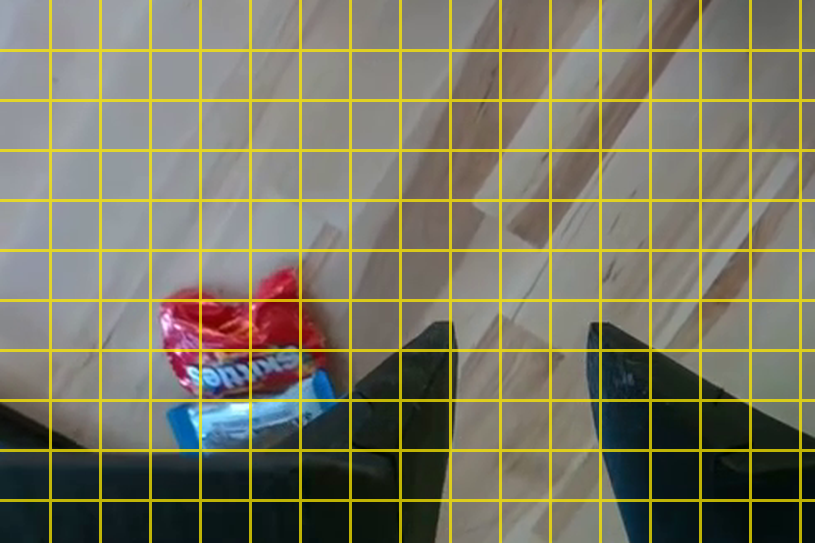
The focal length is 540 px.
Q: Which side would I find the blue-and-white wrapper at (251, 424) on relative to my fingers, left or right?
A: The answer is left.
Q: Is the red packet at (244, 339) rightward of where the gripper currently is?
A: No.
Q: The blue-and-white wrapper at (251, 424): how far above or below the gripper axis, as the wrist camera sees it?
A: I'd say 11.4 centimetres down.
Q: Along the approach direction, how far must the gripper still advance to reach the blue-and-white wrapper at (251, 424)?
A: About 12.5 centimetres.
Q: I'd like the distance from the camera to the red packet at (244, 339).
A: 25.6 centimetres, roughly.
